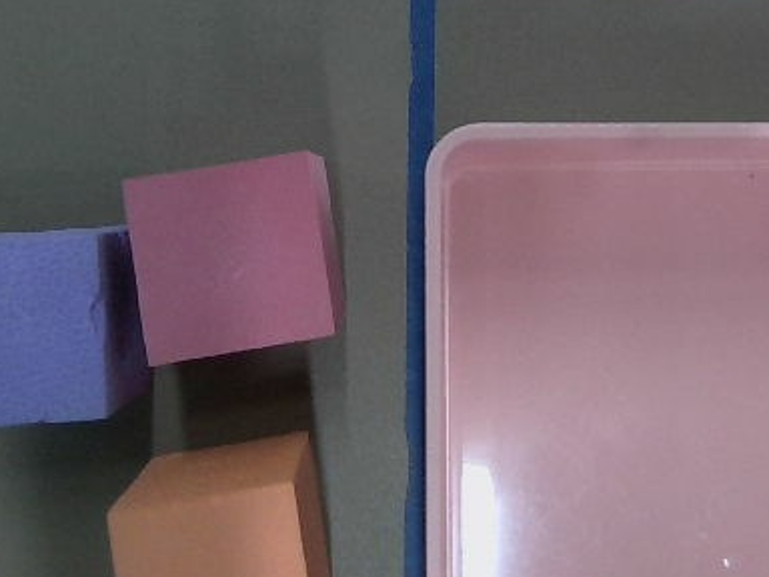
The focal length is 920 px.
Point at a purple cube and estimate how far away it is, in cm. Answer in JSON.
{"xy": [27, 317], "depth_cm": 28.8}
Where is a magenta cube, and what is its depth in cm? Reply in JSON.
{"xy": [231, 241], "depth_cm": 29.2}
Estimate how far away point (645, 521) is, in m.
0.353
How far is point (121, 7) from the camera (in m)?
0.348
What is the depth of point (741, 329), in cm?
35.7
